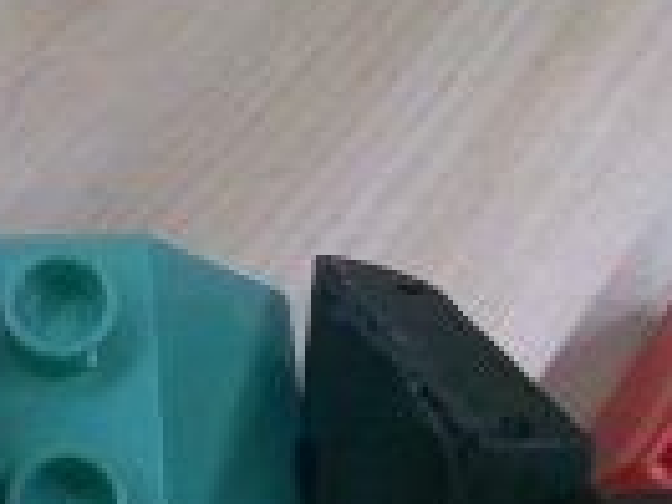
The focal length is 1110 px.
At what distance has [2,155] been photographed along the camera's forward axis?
125 mm

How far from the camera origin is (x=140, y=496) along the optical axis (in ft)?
0.270

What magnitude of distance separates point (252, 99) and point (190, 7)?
0.015 metres

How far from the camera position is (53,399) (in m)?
0.084

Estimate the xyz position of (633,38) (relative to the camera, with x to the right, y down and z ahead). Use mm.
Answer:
(35, -26, 152)

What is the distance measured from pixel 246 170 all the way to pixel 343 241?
14 millimetres

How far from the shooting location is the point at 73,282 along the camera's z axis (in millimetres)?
86

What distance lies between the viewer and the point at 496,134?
14.2 centimetres

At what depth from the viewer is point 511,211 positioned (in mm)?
138

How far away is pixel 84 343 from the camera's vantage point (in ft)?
0.271

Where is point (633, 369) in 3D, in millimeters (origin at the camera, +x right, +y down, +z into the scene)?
(31, 13, 131)

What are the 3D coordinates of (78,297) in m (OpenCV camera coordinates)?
(-0.021, 0.004, 0.087)

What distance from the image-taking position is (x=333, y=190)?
0.134m

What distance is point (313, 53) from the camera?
140 mm
